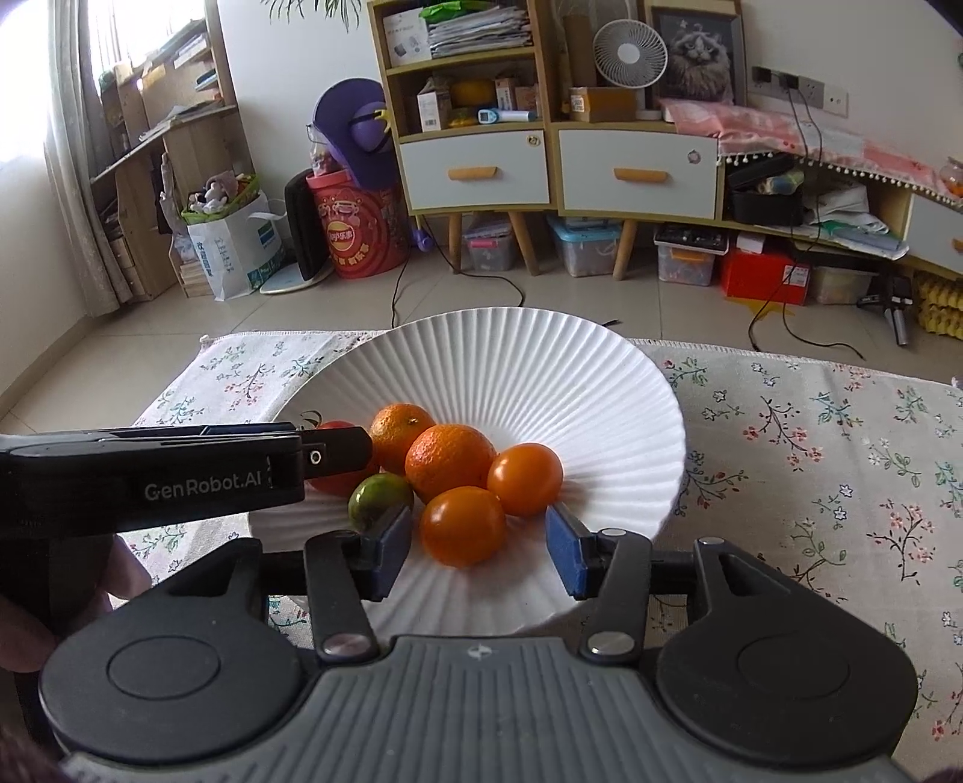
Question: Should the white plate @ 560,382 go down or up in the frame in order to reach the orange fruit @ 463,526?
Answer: Down

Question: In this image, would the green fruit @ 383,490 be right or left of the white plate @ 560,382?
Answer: Left

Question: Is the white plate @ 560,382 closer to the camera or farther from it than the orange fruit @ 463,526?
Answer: Farther

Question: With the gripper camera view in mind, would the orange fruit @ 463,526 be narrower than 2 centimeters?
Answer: No

